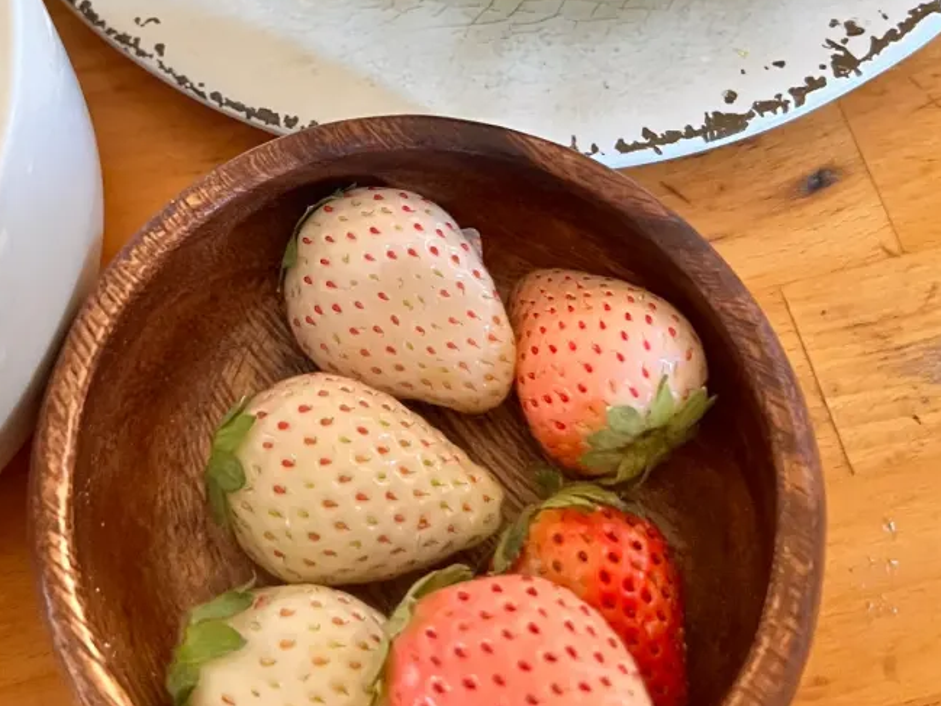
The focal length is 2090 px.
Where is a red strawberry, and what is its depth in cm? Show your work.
Position in the image: (609, 579)
Opposite edges: (548, 497), (687, 702)
Apparent span = √((687 - 548)² + (702 - 497)²) = 248 px
Real span ≈ 3.6 cm
Distance = focal length × real span / apparent span = 2090 × 3.6 / 248 = 30.3 cm
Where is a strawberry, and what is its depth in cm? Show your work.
Position in the image: (344, 483)
Opposite edges: (212, 457), (500, 515)
Apparent span = √((500 - 212)² + (515 - 457)²) = 294 px
Real span ≈ 4.4 cm
Distance = focal length × real span / apparent span = 2090 × 4.4 / 294 = 31.3 cm
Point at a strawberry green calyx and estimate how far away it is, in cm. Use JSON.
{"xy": [405, 621], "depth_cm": 29.6}
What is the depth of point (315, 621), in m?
0.299
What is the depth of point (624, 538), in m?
0.304
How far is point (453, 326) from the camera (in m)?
0.325
